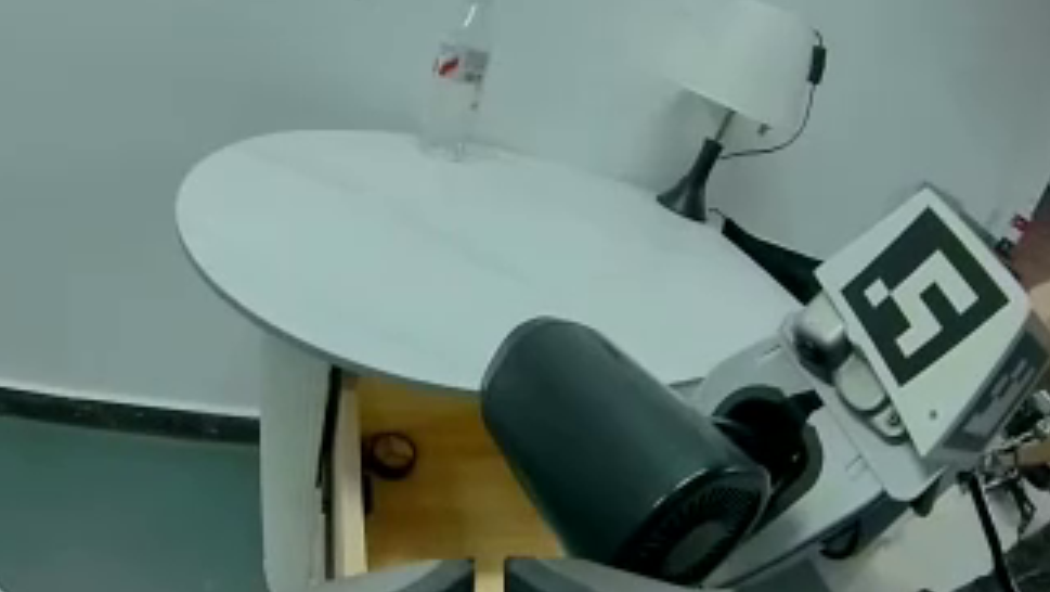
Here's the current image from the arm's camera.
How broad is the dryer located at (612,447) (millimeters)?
67 millimeters

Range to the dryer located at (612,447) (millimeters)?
161 millimeters

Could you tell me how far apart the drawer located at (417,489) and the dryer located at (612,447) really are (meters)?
0.374 meters

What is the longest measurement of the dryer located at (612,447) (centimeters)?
12.2 centimeters

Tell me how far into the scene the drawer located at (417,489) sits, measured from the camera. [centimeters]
49.4 centimeters

